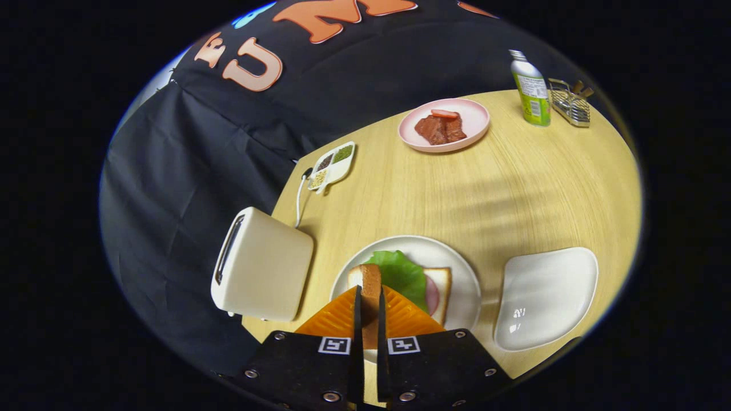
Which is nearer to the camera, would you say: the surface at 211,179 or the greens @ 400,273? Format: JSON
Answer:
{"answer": "greens @ 400,273"}
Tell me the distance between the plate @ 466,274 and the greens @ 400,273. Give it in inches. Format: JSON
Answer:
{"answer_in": 2.9}
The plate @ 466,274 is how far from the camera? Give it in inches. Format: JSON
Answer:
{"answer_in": 6.7}
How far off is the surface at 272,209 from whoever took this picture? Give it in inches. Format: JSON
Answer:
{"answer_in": 39.4}
